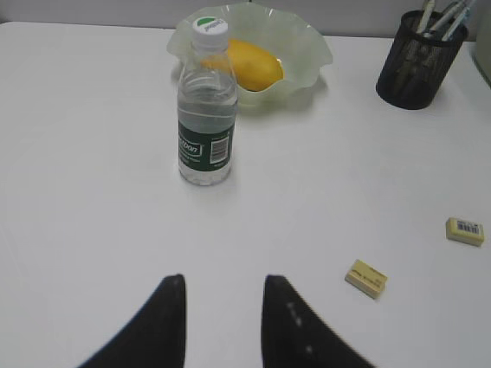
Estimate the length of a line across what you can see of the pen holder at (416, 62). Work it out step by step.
Real size ≈ 7.4 cm
Opposite edges: (390, 51), (446, 72)
Size in the image = √((446 - 390)² + (72 - 51)²) = 60 px
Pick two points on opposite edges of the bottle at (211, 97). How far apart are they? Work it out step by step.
Real size ≈ 5.7 cm
Opposite edges: (177, 97), (237, 97)
Size in the image = 237 - 177 = 60 px
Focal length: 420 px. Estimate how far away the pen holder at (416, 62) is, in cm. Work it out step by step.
Depth = focal length · real size / size in the image = 420 · 7.4 / 60 = 51.8 cm
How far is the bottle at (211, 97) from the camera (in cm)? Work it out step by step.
Depth = focal length · real size / size in the image = 420 · 5.7 / 60 = 39.9 cm
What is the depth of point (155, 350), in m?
0.080
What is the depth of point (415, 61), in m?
0.544
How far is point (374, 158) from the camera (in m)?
0.516
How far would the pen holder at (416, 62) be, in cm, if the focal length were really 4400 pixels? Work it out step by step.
Depth = focal length · real size / size in the image = 4400 · 7.4 / 60 = 542.7 cm
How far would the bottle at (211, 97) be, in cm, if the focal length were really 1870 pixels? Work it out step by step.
Depth = focal length · real size / size in the image = 1870 · 5.7 / 60 = 177.7 cm
